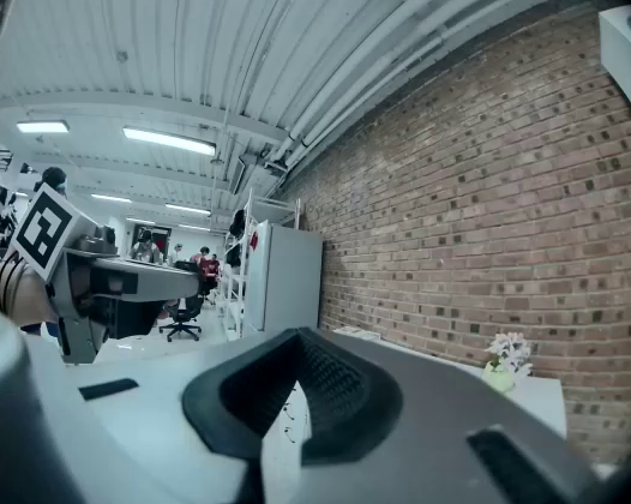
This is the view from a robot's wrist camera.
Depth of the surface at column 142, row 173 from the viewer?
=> 245.6 cm
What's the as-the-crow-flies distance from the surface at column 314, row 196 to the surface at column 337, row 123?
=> 82.6 cm
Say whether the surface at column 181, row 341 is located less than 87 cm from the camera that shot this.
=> Nope
